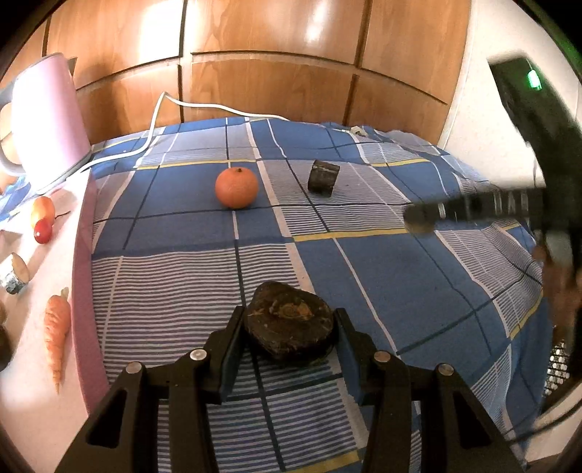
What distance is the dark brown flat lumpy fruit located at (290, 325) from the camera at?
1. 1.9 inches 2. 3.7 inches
2. 3.7 inches
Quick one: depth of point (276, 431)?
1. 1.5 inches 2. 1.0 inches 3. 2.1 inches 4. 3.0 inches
4. 3.0 inches
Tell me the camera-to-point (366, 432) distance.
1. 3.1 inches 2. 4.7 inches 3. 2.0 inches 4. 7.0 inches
1. 3.1 inches
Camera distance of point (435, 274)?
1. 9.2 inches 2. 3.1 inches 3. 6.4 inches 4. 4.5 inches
3. 6.4 inches
